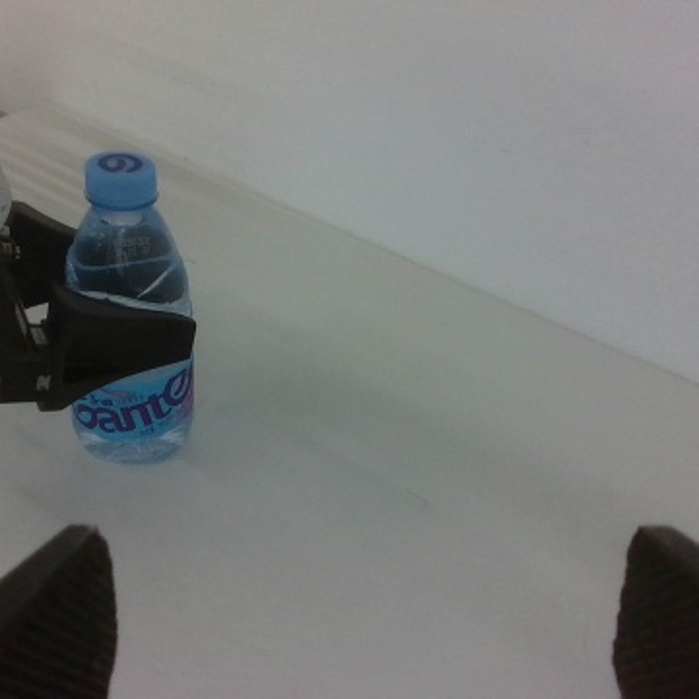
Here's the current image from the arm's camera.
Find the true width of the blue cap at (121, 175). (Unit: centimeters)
~3.0 centimeters
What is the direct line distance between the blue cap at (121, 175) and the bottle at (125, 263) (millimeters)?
~41 millimeters
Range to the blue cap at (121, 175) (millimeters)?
~380 millimeters
